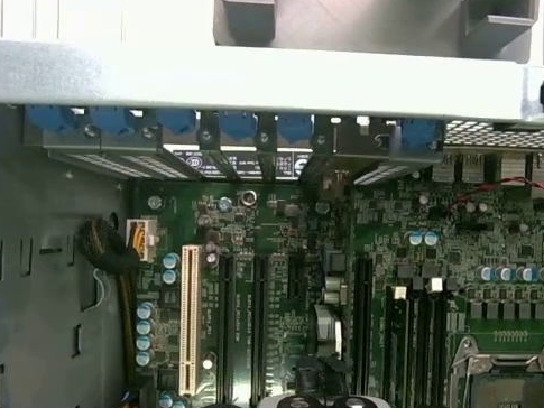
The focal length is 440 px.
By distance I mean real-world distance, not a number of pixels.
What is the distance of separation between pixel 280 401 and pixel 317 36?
0.244 m

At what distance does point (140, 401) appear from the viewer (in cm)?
23.9

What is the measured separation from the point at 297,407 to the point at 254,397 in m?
0.166

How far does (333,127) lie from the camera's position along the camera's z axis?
0.158 metres

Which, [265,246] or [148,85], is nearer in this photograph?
[148,85]

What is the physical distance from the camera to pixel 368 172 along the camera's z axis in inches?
7.36

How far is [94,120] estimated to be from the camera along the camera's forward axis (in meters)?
0.149

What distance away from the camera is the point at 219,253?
26.4 cm

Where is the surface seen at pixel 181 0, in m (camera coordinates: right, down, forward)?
(-0.059, -0.132, 0.299)

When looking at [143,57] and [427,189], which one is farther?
[427,189]

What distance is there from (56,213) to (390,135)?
13.8cm

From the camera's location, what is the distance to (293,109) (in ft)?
0.391

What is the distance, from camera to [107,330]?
0.789ft

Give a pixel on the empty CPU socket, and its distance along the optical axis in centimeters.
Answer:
[506, 389], 25.8 centimeters

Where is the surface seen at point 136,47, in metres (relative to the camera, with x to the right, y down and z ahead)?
(-0.035, -0.040, 0.118)

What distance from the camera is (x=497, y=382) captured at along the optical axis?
0.848 ft

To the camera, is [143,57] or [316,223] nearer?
[143,57]

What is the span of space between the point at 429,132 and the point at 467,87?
3.1 cm
